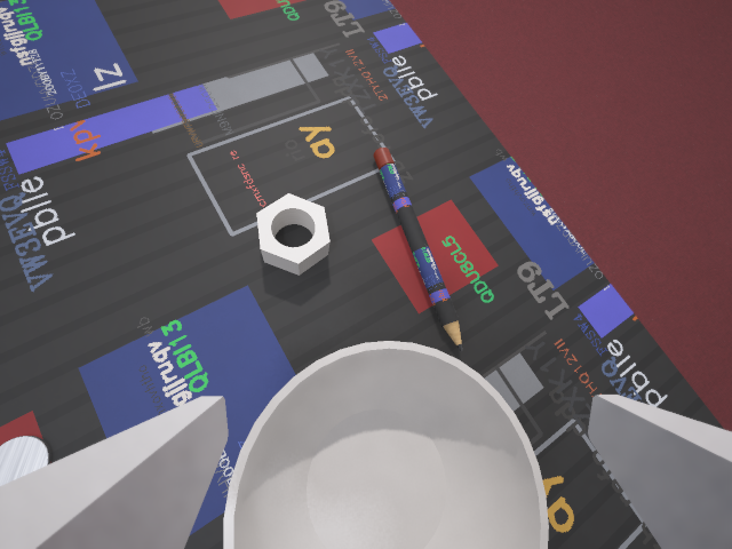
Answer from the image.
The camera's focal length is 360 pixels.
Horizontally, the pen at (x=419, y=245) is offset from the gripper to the right.
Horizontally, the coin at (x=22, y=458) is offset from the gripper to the left.
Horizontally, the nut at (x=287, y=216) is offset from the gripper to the left.
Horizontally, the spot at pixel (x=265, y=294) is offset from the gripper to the left.
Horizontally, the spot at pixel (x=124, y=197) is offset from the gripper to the left.
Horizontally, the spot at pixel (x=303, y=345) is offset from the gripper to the left.
